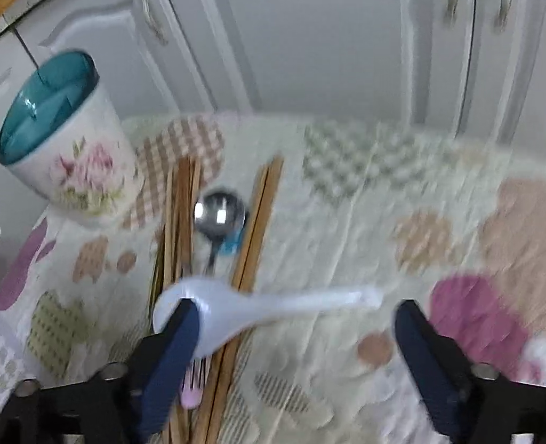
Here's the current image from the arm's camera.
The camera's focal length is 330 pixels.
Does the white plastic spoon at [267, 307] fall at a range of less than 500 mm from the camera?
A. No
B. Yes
B.
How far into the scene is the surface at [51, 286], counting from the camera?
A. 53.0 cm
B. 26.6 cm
B.
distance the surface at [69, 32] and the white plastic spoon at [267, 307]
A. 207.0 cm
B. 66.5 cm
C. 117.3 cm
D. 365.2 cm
B.
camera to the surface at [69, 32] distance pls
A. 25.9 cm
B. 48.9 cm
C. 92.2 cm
B.
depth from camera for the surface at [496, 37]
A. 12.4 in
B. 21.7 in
A.
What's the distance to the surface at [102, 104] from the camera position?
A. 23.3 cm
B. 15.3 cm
A.
